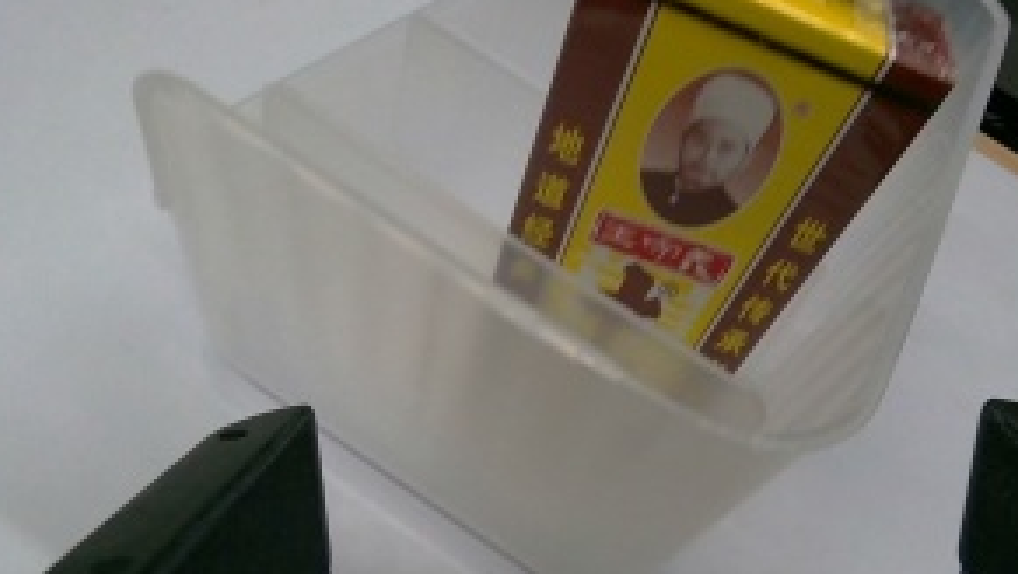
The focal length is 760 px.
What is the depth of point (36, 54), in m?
0.23
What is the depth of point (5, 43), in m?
0.23
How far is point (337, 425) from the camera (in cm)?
17.9
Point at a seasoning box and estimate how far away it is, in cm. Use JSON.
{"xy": [753, 82], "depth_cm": 12.3}
